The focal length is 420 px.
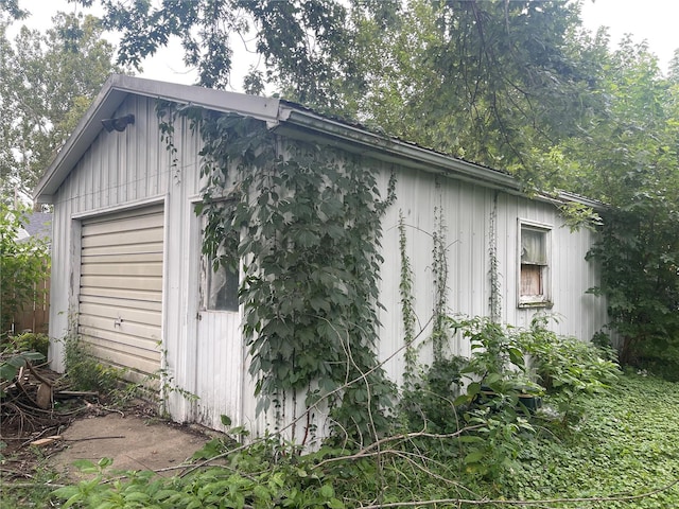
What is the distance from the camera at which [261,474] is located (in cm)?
278

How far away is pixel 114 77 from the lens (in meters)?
5.11

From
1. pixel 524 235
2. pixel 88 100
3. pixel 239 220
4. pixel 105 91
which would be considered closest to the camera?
pixel 239 220

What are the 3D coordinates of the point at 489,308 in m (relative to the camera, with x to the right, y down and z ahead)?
(1.94, 0.69, 5.50)

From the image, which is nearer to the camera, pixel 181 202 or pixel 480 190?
pixel 181 202

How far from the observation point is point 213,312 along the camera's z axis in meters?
4.19

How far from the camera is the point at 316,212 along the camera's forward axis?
3.43 metres

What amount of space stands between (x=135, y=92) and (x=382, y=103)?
9233 mm

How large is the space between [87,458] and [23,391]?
6.00 feet

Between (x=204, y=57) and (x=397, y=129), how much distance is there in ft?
20.3

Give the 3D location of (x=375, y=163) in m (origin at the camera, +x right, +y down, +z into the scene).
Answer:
(0.34, -0.87, 4.05)

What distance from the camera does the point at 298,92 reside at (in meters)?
7.15

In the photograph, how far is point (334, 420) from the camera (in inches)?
134

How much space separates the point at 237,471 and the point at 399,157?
9.72 ft

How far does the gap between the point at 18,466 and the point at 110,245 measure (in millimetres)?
3113

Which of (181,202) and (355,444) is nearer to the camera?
(355,444)

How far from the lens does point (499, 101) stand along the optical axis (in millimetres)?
5656

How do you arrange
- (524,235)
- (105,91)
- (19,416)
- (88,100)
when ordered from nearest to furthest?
(19,416), (105,91), (524,235), (88,100)

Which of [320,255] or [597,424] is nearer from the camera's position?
[320,255]

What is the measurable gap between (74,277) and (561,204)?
24.8 ft

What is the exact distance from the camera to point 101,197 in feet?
19.5

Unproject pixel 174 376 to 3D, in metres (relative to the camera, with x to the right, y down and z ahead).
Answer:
(-1.74, 1.29, 4.48)

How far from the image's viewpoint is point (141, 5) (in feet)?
19.1
